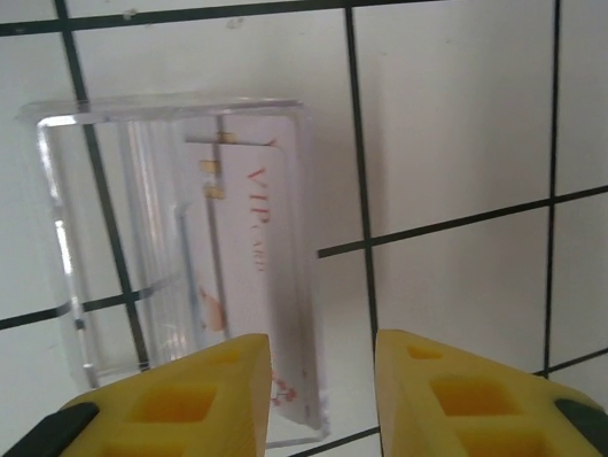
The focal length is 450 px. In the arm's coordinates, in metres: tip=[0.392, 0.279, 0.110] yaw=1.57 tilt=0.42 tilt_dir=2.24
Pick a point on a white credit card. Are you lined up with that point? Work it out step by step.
White credit card: at (247, 238)
Going straight down, the gripper lands at: (280, 288)
Offset right in the image ≈ -0.006 m
Offset up in the image ≈ 0.013 m
Image right, in the arm's axes = (cos(yaw), sin(yaw)) = (cos(1.57), sin(1.57)) = (0.001, 1.000)
Image up, in the arm's axes = (-sin(yaw), cos(yaw)) = (-1.000, 0.001)
Move = offset right * image right + offset up * image up = -0.006 * (0.001, 1.000) + 0.013 * (-1.000, 0.001) = (-0.013, -0.006) m
Goal = tip + move = (0.392, 0.279) + (-0.013, -0.006) = (0.379, 0.273) m
Distance to move = sqrt((-0.013)^2 + (-0.006)^2) = 0.014 m
Lined up (within 0.02 m)? 0.014 < 0.02, so yes
